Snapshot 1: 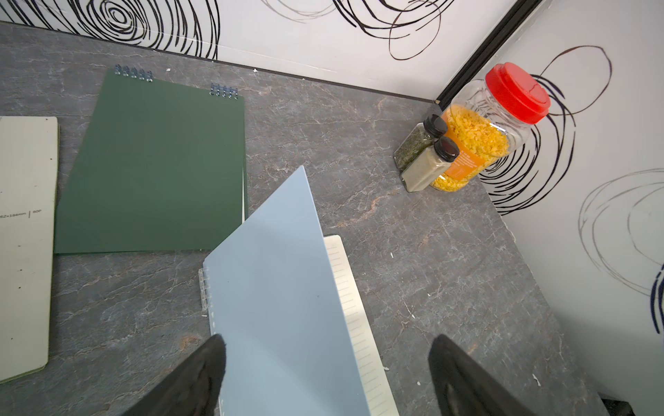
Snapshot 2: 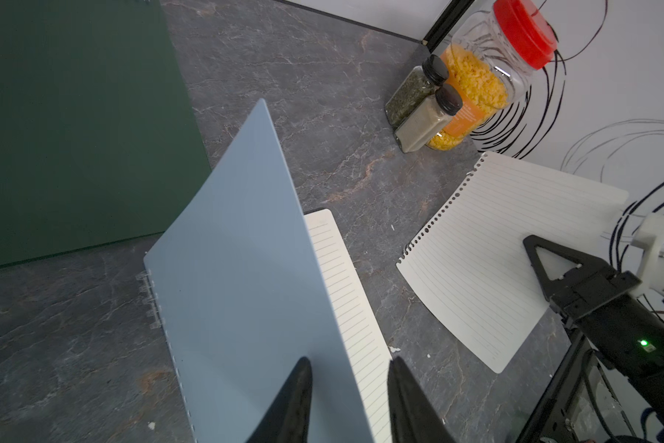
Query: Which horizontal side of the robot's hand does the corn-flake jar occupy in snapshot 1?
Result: right
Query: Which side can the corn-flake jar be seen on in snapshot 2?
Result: right
